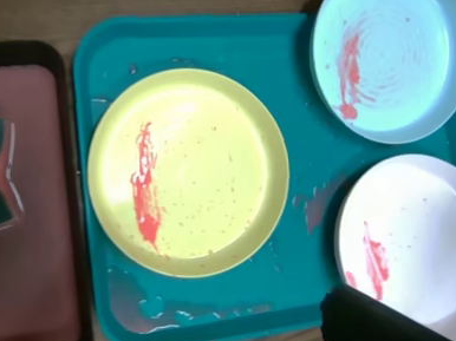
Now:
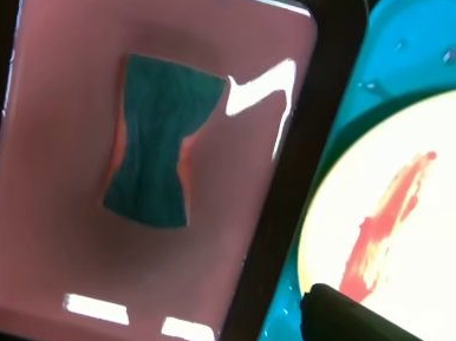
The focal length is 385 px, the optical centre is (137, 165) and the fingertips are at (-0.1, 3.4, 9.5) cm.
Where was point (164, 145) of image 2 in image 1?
out of view
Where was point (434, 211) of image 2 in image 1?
[167, 155]
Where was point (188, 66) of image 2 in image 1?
out of view
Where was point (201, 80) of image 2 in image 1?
out of view
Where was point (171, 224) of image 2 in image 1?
[2, 220]
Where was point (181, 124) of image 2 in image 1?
out of view
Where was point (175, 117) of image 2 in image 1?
out of view
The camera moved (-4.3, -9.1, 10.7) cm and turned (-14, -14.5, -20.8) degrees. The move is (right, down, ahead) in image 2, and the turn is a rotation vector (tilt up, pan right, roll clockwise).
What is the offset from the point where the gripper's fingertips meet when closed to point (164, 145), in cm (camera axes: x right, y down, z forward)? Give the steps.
Same point in image 1: out of view, so can't triangulate
Depth by eye ≈ 20.9 cm
Right of the camera = (x - centre x) × depth / focal length = (164 - 137) × 20.9 / 385 = 1.5 cm
Down from the camera = (y - centre y) × depth / focal length = (145 - 165) × 20.9 / 385 = -1.1 cm
From the fingertips = (right, down, depth) - fingertips = (1.5, -1.1, 20.9) - (-0.1, 3.4, 9.5) = (1.6, -4.5, 11.4) cm
If I closed now, would that point be between the fingertips? no
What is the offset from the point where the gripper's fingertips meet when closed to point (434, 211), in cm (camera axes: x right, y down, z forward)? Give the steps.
Same point in image 1: (167, 155)
Lens distortion: small
Without the rotation = (167, 155) rotated by (14, 14.5, 20.8) degrees = (290, 88)
Shift in x = 290 - 434 = -144 px
Pixels from centre = 290 - 137 = 153 px
Depth = (focal length × move right - pixels from centre × move ahead) / shift = (385 × (-4.3) - 153 × 10.7) / (-144) = (-1655.5 - 1637.1) / (-144) = -3292.6 / (-144) = 22.9 cm
Right of the camera ≈ 17.9 cm
Down from the camera ≈ 2.8 cm
From the fingertips = (right, down, depth) - fingertips = (17.9, 2.8, 22.9) - (-0.1, 3.4, 9.5) = (18.0, -0.6, 13.4) cm
If I closed now, would that point be between the fingertips? no
